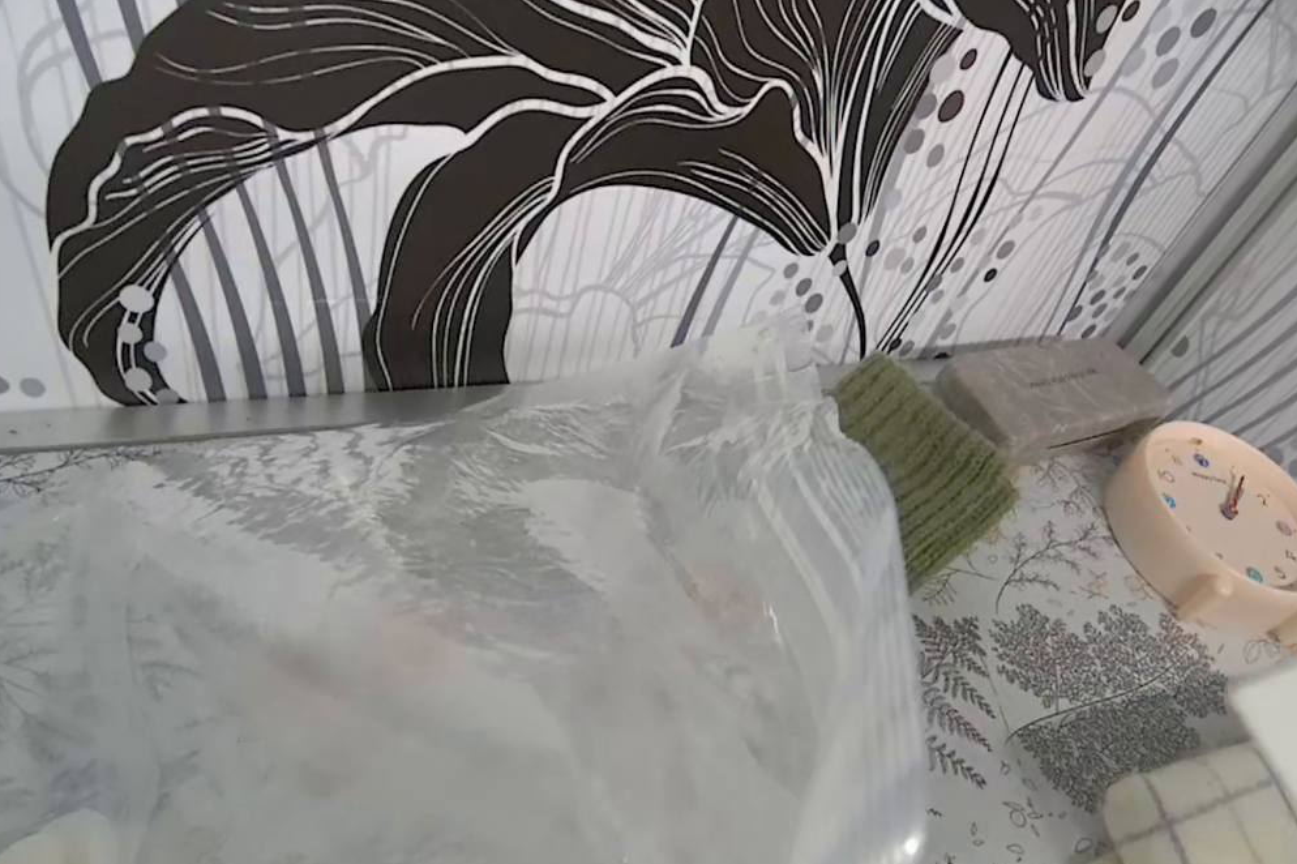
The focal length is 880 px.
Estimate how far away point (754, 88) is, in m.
0.41
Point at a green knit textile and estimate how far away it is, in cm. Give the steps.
Position in the image: (945, 471)
Edges: (886, 356), (967, 548)
Size in pixels = √((967 − 886)² + (548 − 356)²) = 208 px
Real size ≈ 10.8 cm
Depth = focal length × real size ÷ size in pixels = 880 × 10.8 ÷ 208 = 45.7 cm
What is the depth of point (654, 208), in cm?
44.0
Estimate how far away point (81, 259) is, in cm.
35.6
